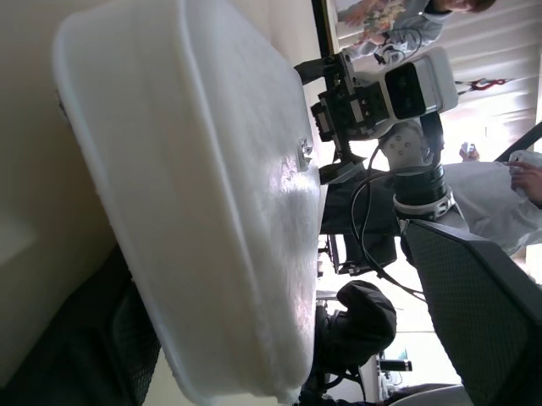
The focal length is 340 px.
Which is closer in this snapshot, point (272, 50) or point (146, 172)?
point (146, 172)

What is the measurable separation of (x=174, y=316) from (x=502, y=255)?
66 mm

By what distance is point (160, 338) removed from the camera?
0.210 feet

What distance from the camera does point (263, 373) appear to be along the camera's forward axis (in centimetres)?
6.4

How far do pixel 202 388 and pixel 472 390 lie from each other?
57 mm

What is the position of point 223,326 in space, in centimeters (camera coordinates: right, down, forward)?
(-0.9, 2.3, 6.1)

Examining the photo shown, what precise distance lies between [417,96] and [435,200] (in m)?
0.153

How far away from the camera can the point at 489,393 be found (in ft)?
0.213

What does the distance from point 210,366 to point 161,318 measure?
1.4 centimetres

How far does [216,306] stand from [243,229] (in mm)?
15

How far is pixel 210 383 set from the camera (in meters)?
0.066

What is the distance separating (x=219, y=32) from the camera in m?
0.062

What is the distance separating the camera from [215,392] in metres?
0.067

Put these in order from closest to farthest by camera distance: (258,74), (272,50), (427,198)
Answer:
(258,74) → (272,50) → (427,198)

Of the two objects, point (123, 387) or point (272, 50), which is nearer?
point (123, 387)

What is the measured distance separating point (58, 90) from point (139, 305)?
43 mm

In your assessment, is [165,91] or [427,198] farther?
[427,198]

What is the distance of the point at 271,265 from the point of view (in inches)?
2.48

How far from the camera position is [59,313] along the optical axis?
60 mm

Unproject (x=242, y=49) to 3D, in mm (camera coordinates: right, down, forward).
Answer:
(-6, -35, 74)

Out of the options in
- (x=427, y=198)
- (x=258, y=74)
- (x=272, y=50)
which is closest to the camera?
(x=258, y=74)

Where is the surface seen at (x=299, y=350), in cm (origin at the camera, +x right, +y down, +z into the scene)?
(0.6, 3.1, 7.0)

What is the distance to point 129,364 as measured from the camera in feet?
0.209
